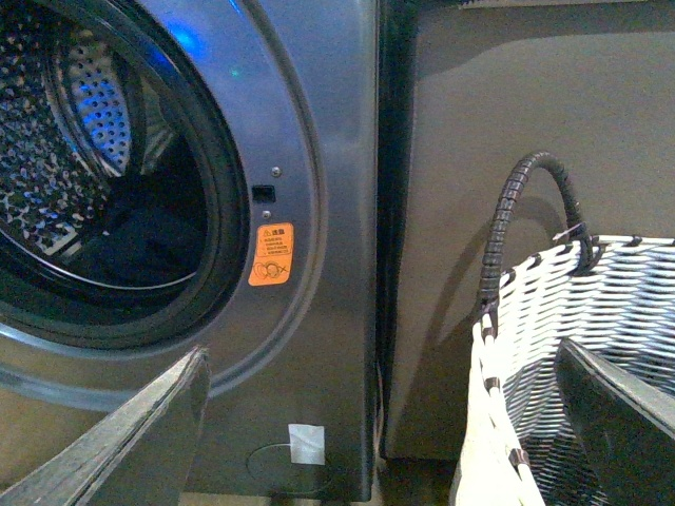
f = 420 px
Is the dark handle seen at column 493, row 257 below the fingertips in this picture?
No.
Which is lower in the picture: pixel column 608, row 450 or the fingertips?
Pixel column 608, row 450.
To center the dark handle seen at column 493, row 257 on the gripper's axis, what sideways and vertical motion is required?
Right: 8.1 centimeters and down: 5.0 centimeters.
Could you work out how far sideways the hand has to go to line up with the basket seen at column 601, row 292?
Right: 21.2 centimeters.
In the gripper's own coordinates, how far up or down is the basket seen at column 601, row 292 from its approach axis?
Down: 12.9 centimeters.
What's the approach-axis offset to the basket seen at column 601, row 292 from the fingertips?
21.2 centimeters.
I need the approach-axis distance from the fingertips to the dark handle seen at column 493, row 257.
13.3 centimeters.
